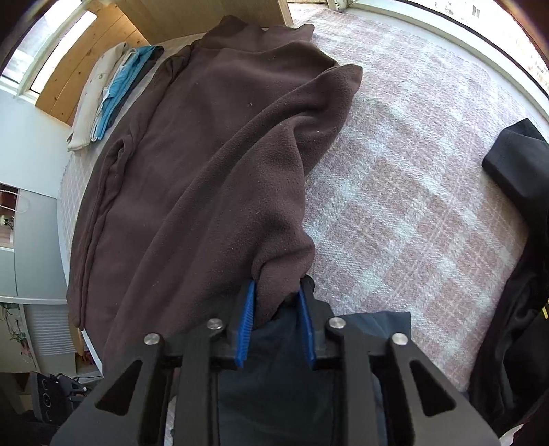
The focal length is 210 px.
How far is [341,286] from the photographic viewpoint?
13.3cm

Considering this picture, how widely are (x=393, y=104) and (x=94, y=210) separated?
0.40 meters

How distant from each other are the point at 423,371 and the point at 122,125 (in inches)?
15.79

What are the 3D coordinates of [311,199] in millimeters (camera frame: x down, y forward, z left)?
(-22, 148, -26)

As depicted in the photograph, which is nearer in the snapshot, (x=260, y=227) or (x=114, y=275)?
(x=260, y=227)

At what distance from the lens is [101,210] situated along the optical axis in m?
0.24

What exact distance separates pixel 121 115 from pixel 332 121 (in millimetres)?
441

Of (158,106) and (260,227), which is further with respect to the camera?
(158,106)

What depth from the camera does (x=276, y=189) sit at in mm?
121

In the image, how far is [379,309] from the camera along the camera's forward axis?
0.12 meters

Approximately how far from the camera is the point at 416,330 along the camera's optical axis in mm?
109

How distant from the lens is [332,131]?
0.14 metres

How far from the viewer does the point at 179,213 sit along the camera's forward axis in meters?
0.16

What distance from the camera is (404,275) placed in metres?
0.12

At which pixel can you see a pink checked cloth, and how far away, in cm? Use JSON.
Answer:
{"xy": [412, 192], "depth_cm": 12.4}

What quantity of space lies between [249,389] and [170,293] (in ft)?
0.34

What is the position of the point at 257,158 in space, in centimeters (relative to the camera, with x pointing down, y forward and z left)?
(-4.5, 12.9, 1.1)

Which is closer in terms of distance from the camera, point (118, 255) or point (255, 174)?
point (255, 174)
